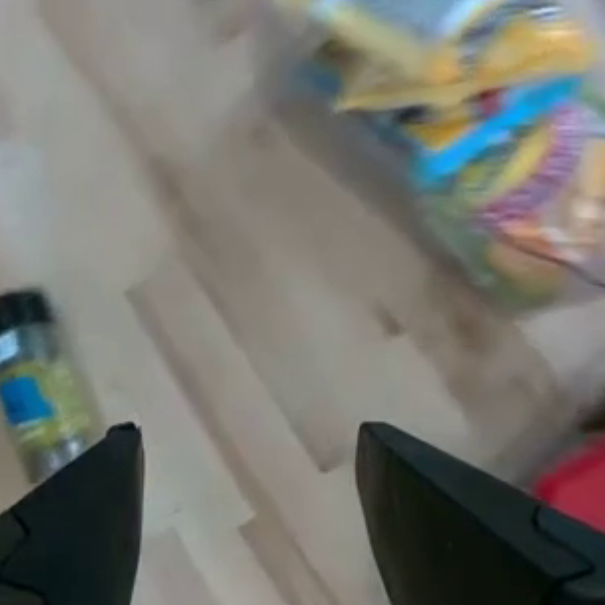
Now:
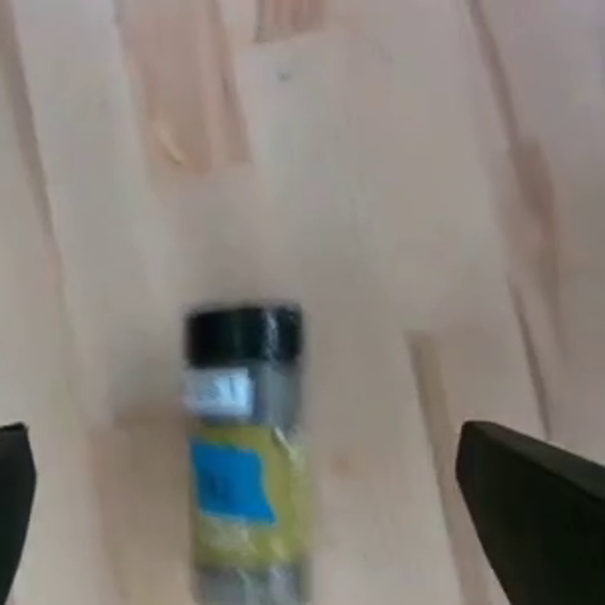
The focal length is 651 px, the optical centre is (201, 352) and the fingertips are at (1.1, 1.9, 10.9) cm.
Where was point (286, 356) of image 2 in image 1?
[38, 318]
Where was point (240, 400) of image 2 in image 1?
[14, 349]
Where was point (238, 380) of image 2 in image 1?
[10, 339]
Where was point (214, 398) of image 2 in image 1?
[0, 355]
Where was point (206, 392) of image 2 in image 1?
out of view
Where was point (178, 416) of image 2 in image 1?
out of view
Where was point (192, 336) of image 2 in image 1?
out of view
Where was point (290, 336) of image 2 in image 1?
[38, 307]
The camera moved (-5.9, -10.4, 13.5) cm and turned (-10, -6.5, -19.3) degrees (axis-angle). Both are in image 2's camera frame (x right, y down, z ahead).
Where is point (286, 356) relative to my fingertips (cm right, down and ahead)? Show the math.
Same point in image 1: (38, 318)
Lens distortion: small
With the camera's turn undone = (38, 318) rotated by (10, 6.5, 19.3) degrees = (149, 165)
Disparity in y = 165 - 356 = -191 px
Pixels from centre = 165 - 352 = -187 px
Depth = (focal length · move down - pixels from centre · move ahead) / disparity = (651 · (-10.4) - (-187) · 13.5) / (-191) = (-6770.4 - (-2524.5)) / (-191) = -4245.9 / (-191) = 22.2 cm
Right of the camera = (x - centre x) · depth / focal length = (286 - 201) · 22.2 / 651 = 2.9 cm
Down from the camera = (y - centre y) · depth / focal length = (356 - 352) · 22.2 / 651 = 0.1 cm
From the fingertips = (right, down, depth) - fingertips = (2.9, 0.1, 22.2) - (1.1, 1.9, 10.9) = (1.8, -1.8, 11.3) cm
Would the fingertips close on that exact spot? no
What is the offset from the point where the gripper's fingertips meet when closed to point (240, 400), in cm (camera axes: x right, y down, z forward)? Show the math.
Same point in image 1: (14, 349)
Lens distortion: small
With the camera's turn undone = (14, 349) rotated by (10, 6.5, 19.3) degrees = (118, 188)
Disparity in y = 188 - 400 = -212 px
Pixels from centre = 188 - 352 = -164 px
Depth = (focal length · move down - pixels from centre · move ahead) / disparity = (651 · (-10.4) - (-164) · 13.5) / (-212) = (-6770.4 - (-2214)) / (-212) = -4556.4 / (-212) = 21.5 cm
Right of the camera = (x - centre x) · depth / focal length = (240 - 201) · 21.5 / 651 = 1.3 cm
Down from the camera = (y - centre y) · depth / focal length = (400 - 352) · 21.5 / 651 = 1.6 cm
From the fingertips = (right, down, depth) - fingertips = (1.3, 1.6, 21.5) - (1.1, 1.9, 10.9) = (0.2, -0.3, 10.6) cm
Would the fingertips close on that exact spot? no
